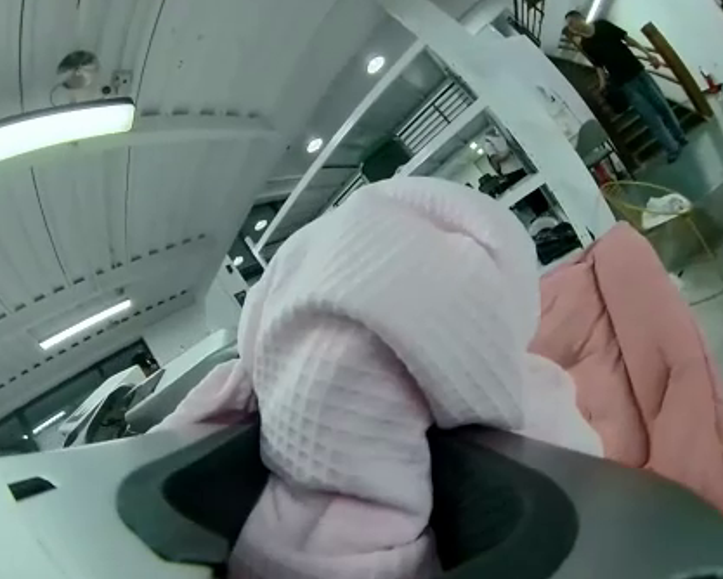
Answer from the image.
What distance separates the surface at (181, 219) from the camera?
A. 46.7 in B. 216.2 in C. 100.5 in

C. 100.5 in

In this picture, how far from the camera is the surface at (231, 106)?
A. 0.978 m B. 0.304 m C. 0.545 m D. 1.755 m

D. 1.755 m

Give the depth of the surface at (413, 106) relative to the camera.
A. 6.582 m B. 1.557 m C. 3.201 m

B. 1.557 m

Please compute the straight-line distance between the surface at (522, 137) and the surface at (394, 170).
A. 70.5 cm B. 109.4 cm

A. 70.5 cm

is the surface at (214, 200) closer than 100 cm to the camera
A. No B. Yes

A. No

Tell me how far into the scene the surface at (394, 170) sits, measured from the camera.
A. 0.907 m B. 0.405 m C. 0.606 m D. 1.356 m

D. 1.356 m

